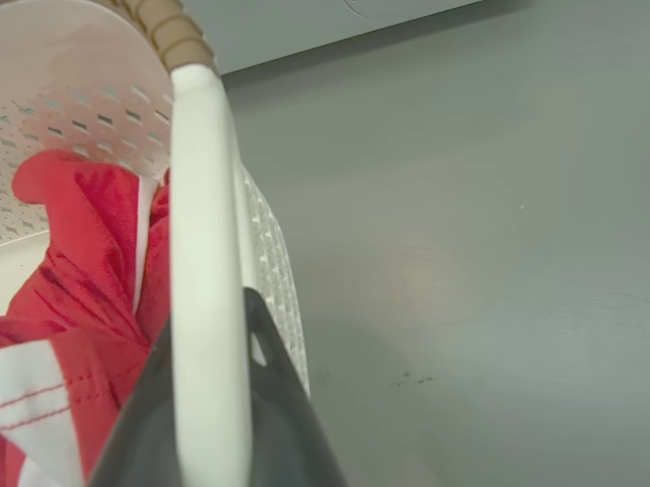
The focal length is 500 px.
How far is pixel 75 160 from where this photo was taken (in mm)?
198

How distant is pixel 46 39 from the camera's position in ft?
0.519

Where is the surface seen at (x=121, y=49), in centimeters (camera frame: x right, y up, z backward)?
(-6.5, 6.2, -15.6)

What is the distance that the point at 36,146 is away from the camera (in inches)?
8.04

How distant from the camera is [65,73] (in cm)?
17.1

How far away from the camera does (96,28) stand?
0.151m

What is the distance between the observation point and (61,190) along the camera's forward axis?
0.185 meters

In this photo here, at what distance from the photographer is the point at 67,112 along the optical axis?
7.41 inches

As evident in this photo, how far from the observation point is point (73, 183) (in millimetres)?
185

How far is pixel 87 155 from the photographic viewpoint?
204 millimetres
